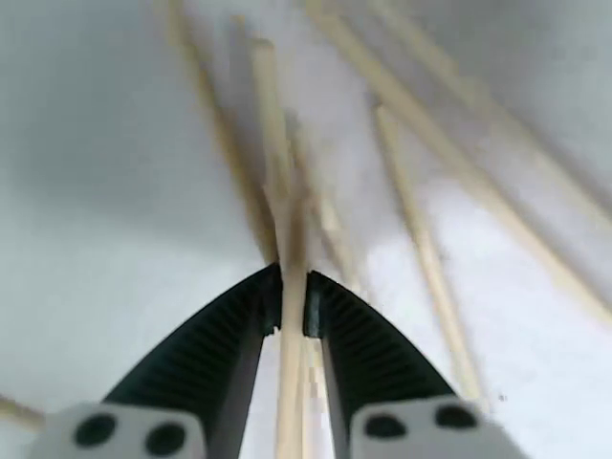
**How much distance lies between the point at <457, 175> and the point at <233, 88>, point to point (m)? A rough figure will do.**
They're about 0.07 m apart.

**From the camera, how far is the point at <131, 197> (m)? A rough figure will do.**
Roughly 0.13 m from the viewpoint.

**0.061 m — is the point at <385, 288> closer than that to the camera? Write 1 for yes and 0 for no.**
0

**What depth would a depth sensor at the camera report for the point at <457, 175> (m)? A rough figure will do.**
0.12 m, roughly.

